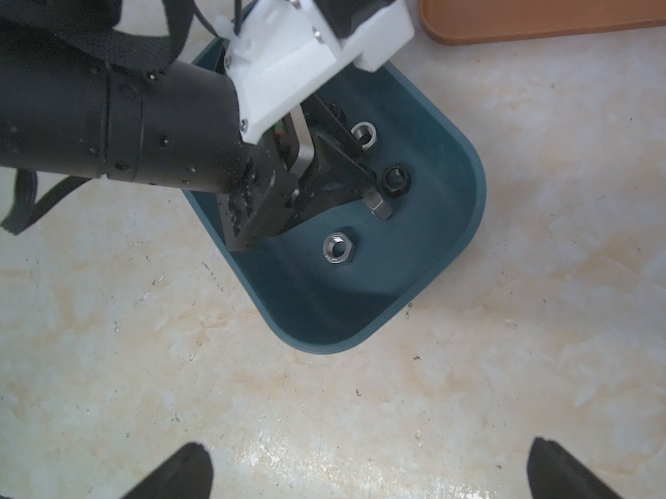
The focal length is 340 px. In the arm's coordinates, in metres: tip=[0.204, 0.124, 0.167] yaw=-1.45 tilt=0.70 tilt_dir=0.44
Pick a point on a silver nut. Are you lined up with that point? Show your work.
Silver nut: at (339, 246)
Spot straight below the gripper: (427, 375)
Error right in the picture ≈ -0.068 m
Error up in the picture ≈ 0.092 m
Picture right, in the arm's axes = (cos(yaw), sin(yaw)) = (cos(-1.45), sin(-1.45)) = (0.121, -0.993)
Picture up, in the arm's axes = (-sin(yaw), cos(yaw)) = (0.993, 0.121)
Move = error right × picture right + error up × picture up = -0.068 × (0.121, -0.993) + 0.092 × (0.993, 0.121) = (0.083, 0.079) m
New position = tip + move = (0.204, 0.124) + (0.083, 0.079) = (0.287, 0.203) m
Distance to move = √(0.083² + 0.079²) = 0.115 m
Lined up (within 0.02 m)? 0.115 ≥ 0.02, so no
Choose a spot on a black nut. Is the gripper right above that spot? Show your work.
Black nut: at (395, 180)
Spot straight below the gripper: (427, 375)
Error right in the picture ≈ -0.020 m
Error up in the picture ≈ 0.138 m
Picture right, in the arm's axes = (cos(yaw), sin(yaw)) = (cos(-1.45), sin(-1.45)) = (0.121, -0.993)
Picture up, in the arm's axes = (-sin(yaw), cos(yaw)) = (0.993, 0.121)
Move = error right × picture right + error up × picture up = -0.020 × (0.121, -0.993) + 0.138 × (0.993, 0.121) = (0.135, 0.037) m
New position = tip + move = (0.204, 0.124) + (0.135, 0.037) = (0.339, 0.161) m
Distance to move = √(0.135² + 0.037²) = 0.140 m
Lined up (within 0.02 m)? 0.140 ≥ 0.02, so no
